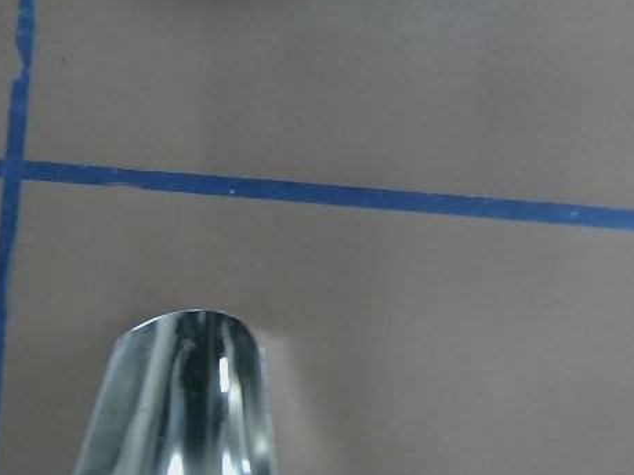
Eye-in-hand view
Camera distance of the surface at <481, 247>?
Close to 31.2 centimeters.
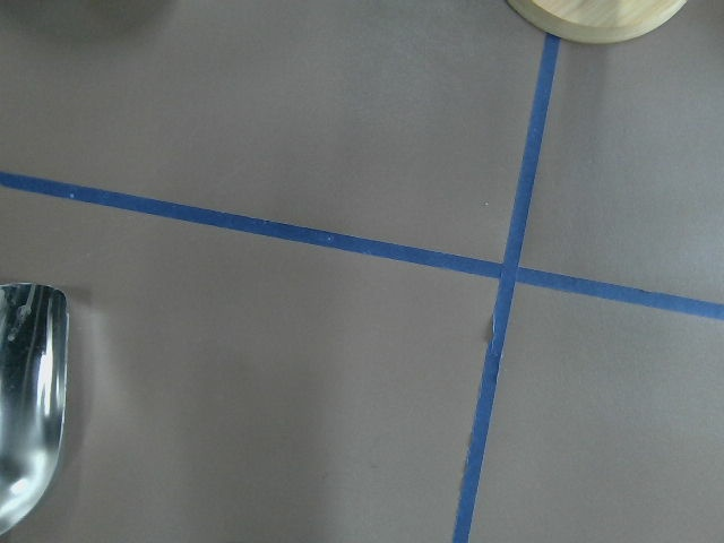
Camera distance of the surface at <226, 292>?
Close to 33.9 centimeters.
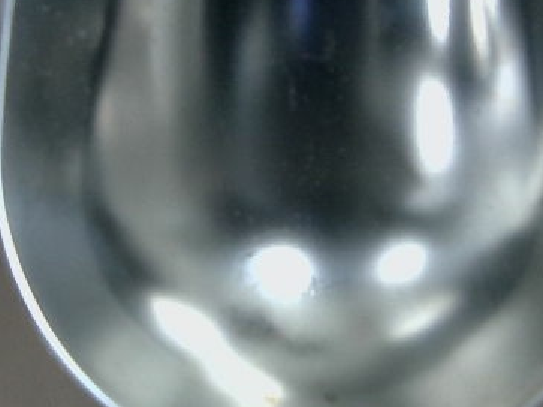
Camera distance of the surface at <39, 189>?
Close to 13.9 centimeters.
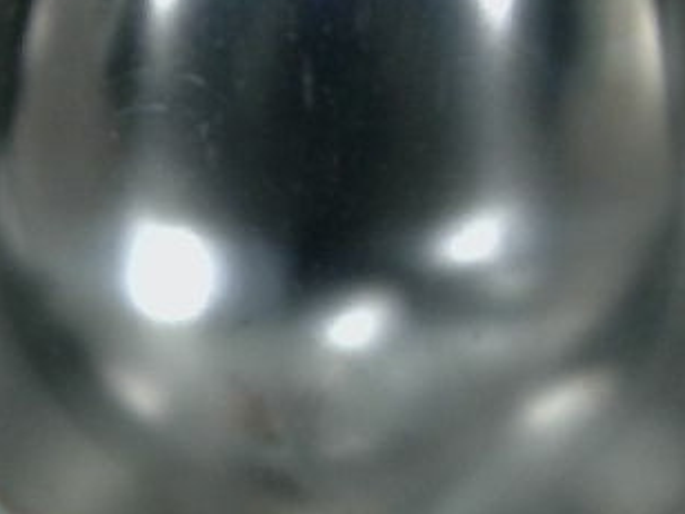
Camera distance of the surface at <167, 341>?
Close to 15.5 centimeters.
